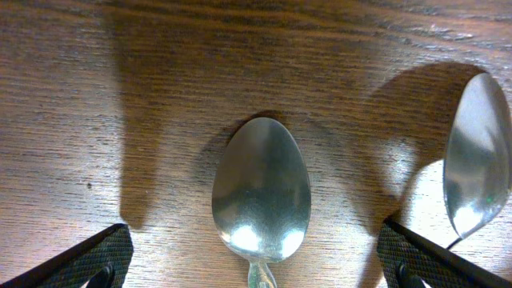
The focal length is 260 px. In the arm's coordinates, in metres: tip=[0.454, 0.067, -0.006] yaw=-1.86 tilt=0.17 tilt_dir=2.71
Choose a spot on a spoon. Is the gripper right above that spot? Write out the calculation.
Spoon: at (262, 194)
Going straight down, the gripper lands at: (254, 229)
Offset right in the picture ≈ 0.002 m
Offset up in the picture ≈ 0.031 m
Picture right, in the arm's axes = (cos(yaw), sin(yaw)) = (cos(-1.86), sin(-1.86)) = (-0.285, -0.958)
Picture up, in the arm's axes = (-sin(yaw), cos(yaw)) = (0.958, -0.285)
Move = offset right · picture right + offset up · picture up = 0.002 · (-0.285, -0.958) + 0.031 · (0.958, -0.285) = (0.029, -0.011) m
New position = tip + move = (0.454, 0.067) + (0.029, -0.011) = (0.483, 0.056) m
Distance to move = √(0.029² + (-0.011)²) = 0.031 m
Lined up (within 0.02 m)? 0.031 ≥ 0.02, so no
